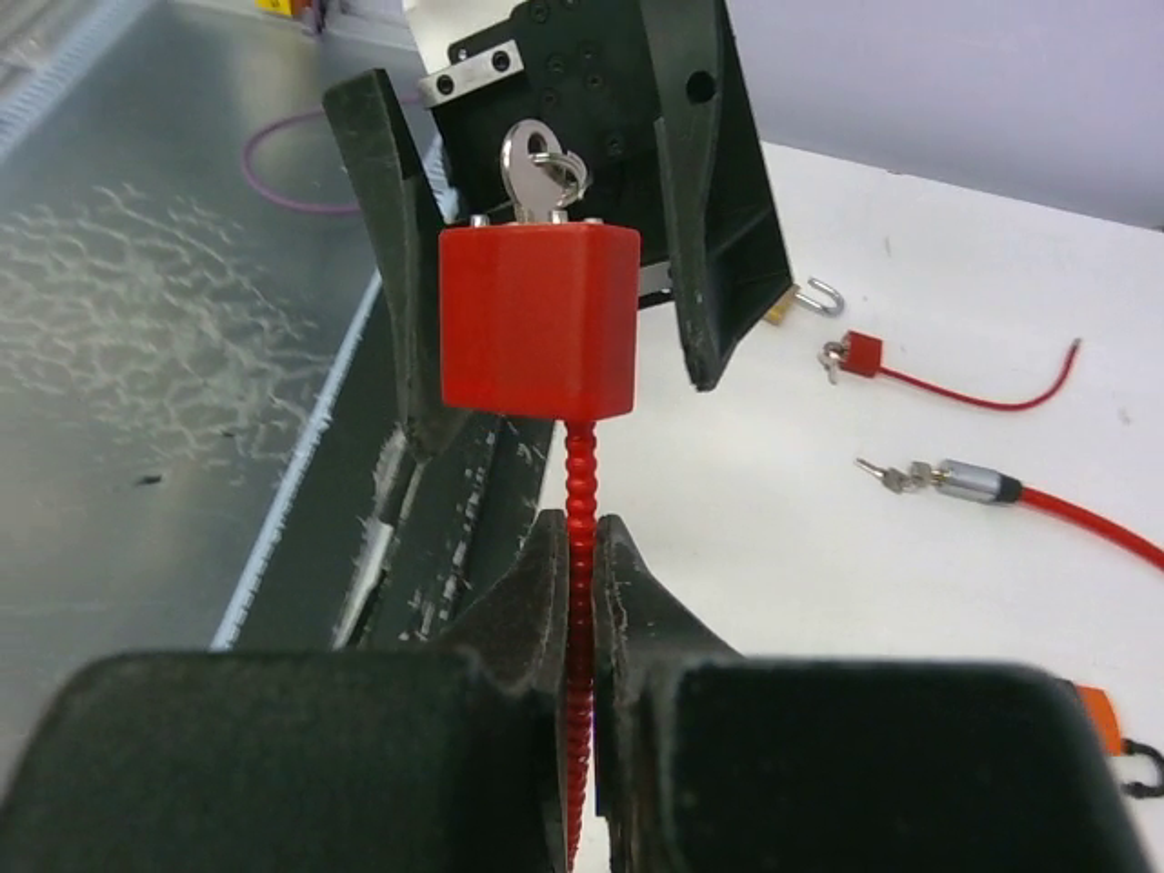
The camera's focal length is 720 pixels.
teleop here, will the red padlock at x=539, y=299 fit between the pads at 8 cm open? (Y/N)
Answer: Y
